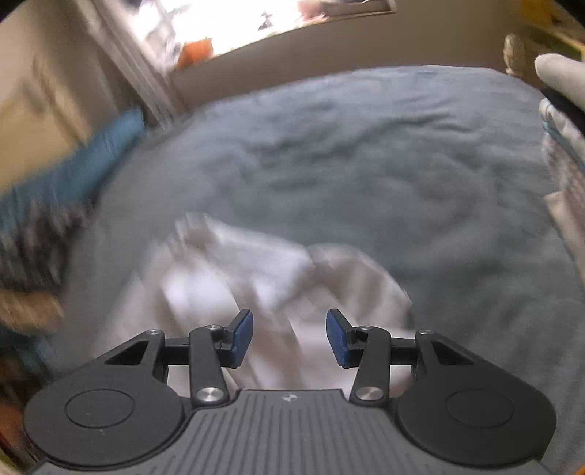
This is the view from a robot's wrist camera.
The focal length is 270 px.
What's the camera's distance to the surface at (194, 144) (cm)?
73.7 centimeters

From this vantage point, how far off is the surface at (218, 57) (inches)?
49.9 inches

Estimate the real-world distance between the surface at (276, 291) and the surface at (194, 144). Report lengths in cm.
61.7 centimeters

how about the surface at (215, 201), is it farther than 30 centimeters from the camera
yes

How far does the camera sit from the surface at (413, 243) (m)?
0.305 meters

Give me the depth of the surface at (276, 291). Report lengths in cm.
31.5 centimeters

